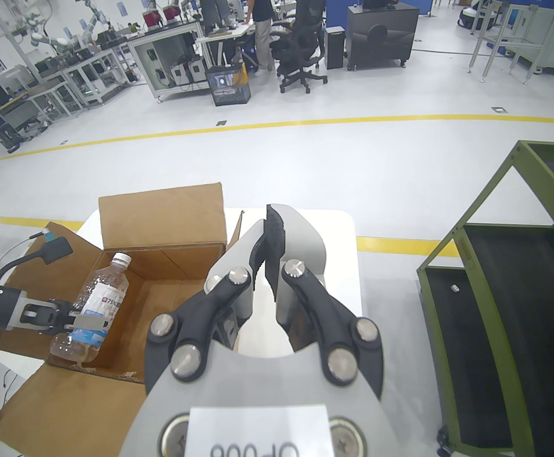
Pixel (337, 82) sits two hundred seventy-eight centimetres from the camera.
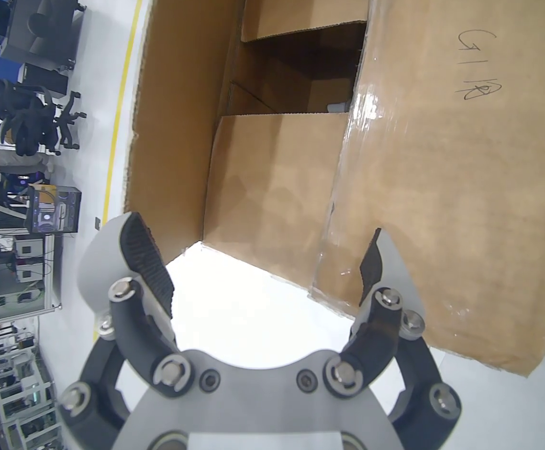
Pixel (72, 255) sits two hundred fifty centimetres from the camera.
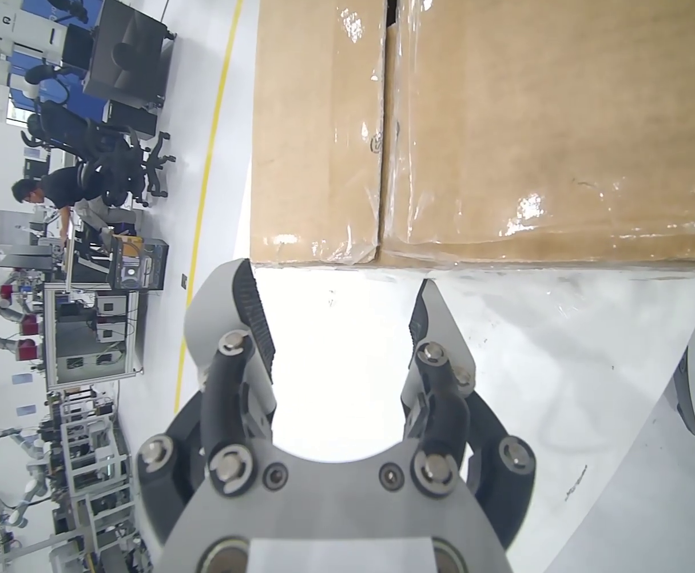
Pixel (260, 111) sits twenty centimetres from the camera.
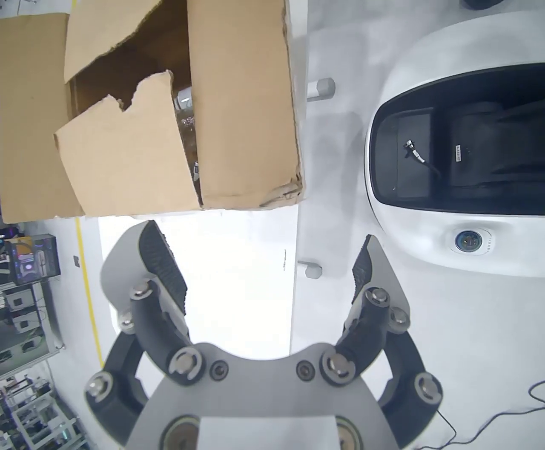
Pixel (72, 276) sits two hundred eleven centimetres from the camera.
